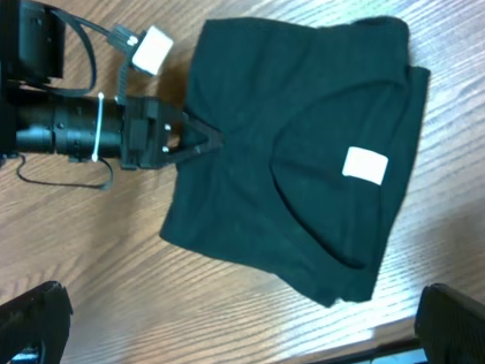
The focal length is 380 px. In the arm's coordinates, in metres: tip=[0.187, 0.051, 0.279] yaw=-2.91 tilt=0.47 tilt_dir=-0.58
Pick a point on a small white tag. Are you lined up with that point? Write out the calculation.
Small white tag: pixel (365, 165)
Spot straight below the gripper: (341, 177)
Gap right in the picture ≈ 0.021 m
Gap up in the picture ≈ 0.012 m
Picture right, in the arm's axes = (cos(yaw), sin(yaw)) = (cos(-2.91), sin(-2.91)) = (-0.973, -0.230)
Picture up, in the arm's axes = (-sin(yaw), cos(yaw)) = (0.230, -0.973)
Move = gap right × picture right + gap up × picture up = 0.021 × (-0.973, -0.230) + 0.012 × (0.230, -0.973) = (-0.018, -0.017) m
Goal = tip + move = (0.187, 0.051) + (-0.018, -0.017) = (0.169, 0.034) m
Length of the move = √((-0.018)² + (-0.017)²) = 0.025 m
Lined up (within 0.02 m)? 0.025 ≥ 0.02, so no
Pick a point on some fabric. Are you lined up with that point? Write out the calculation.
Fabric: pixel (307, 92)
Spot straight below the gripper: (341, 177)
Gap right in the picture ≈ -0.034 m
Gap up in the picture ≈ 0.080 m
Picture right, in the arm's axes = (cos(yaw), sin(yaw)) = (cos(-2.91), sin(-2.91)) = (-0.973, -0.230)
Picture up, in the arm's axes = (-sin(yaw), cos(yaw)) = (0.230, -0.973)
Move = gap right × picture right + gap up × picture up = -0.034 × (-0.973, -0.230) + 0.080 × (0.230, -0.973) = (0.051, -0.070) m
Goal = tip + move = (0.187, 0.051) + (0.051, -0.070) = (0.238, -0.019) m
Length of the move = √(0.051² + (-0.070)²) = 0.087 m
Lined up (within 0.02 m)? 0.087 ≥ 0.02, so no
